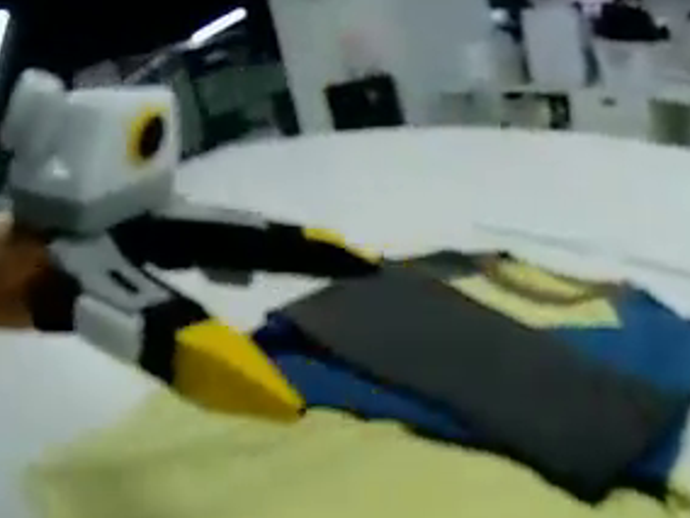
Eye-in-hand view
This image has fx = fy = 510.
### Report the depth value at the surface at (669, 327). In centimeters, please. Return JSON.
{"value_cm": 30.4}

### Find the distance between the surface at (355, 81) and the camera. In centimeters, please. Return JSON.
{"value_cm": 281.7}

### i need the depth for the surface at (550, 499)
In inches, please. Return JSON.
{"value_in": 8.0}

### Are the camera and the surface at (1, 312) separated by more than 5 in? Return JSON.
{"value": true}

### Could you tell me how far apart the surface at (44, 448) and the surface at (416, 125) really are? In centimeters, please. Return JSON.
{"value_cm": 286.6}

